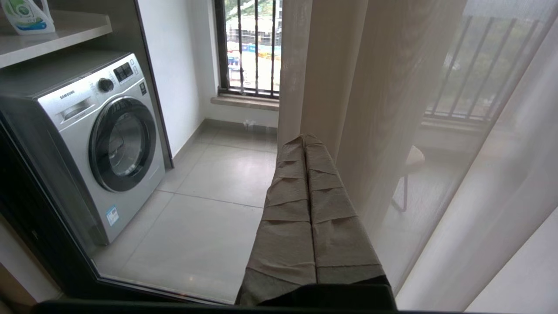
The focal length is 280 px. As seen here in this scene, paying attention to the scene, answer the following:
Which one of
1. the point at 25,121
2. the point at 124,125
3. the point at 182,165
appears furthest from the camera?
the point at 182,165

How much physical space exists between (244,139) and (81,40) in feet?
3.862

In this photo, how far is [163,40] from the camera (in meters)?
1.638

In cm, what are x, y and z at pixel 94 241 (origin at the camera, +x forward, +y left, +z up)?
(135.2, 89.2, -37.9)

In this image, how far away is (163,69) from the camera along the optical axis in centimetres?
167.4

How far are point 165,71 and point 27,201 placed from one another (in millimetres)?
1049

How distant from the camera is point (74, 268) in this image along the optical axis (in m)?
1.144

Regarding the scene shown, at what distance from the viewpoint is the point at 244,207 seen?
5.531 feet

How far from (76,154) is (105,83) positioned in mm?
328

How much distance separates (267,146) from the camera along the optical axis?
214.2cm

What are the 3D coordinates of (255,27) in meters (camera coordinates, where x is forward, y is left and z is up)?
(1.987, 0.180, 0.947)

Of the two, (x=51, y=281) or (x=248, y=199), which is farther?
(x=248, y=199)

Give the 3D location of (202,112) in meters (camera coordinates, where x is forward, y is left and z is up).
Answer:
(2.302, 0.643, 0.398)

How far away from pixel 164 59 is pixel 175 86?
0.207 metres

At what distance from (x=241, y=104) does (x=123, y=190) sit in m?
1.099

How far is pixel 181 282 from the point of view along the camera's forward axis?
4.328 ft

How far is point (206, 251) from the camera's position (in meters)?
1.452

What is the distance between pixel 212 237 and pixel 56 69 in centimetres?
103.2

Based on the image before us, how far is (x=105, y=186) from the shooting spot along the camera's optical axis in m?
1.286

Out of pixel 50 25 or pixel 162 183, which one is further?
pixel 162 183

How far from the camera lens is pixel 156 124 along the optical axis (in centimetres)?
162.2

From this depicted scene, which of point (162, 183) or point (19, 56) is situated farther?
point (162, 183)

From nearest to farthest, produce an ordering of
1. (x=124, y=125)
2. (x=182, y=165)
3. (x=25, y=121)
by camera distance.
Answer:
(x=25, y=121) < (x=124, y=125) < (x=182, y=165)
